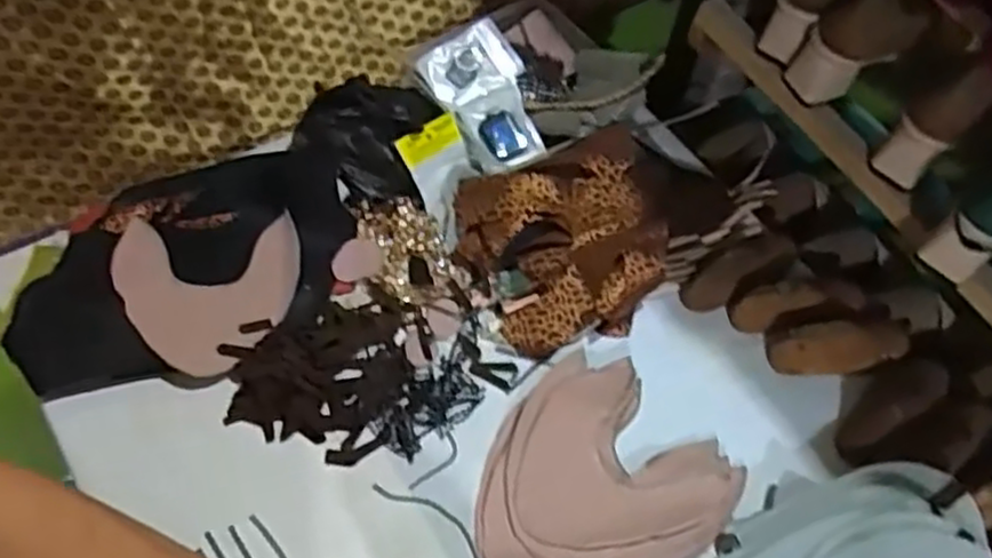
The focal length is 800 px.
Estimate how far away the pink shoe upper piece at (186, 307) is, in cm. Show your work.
Opposite edges: (109, 272), (300, 272)
Actual size: about 17.7 cm
Apparent size = 300 - 109 = 191 px
Depth = focal length * actual size / apparent size = 800 * 17.7 / 191 = 74.1 cm
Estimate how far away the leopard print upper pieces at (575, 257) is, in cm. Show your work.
Opposite edges: (458, 261), (661, 186)
Actual size: about 21.0 cm
Apparent size = sqrt((661 - 458)^2 + (261 - 186)^2) = 216 px
Depth = focal length * actual size / apparent size = 800 * 21.0 / 216 = 77.8 cm
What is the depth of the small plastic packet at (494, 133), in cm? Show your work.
Opposite edges: (481, 96), (516, 168)
Actual size: about 8.4 cm
Apparent size = sqrt((516 - 481)^2 + (168 - 96)^2) = 80 px
Depth = focal length * actual size / apparent size = 800 * 8.4 / 80 = 84.0 cm
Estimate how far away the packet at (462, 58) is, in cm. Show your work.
Opposite edges: (422, 85), (511, 45)
Actual size: about 10.4 cm
Apparent size = sqrt((511 - 422)^2 + (85 - 45)^2) = 98 px
Depth = focal length * actual size / apparent size = 800 * 10.4 / 98 = 84.9 cm
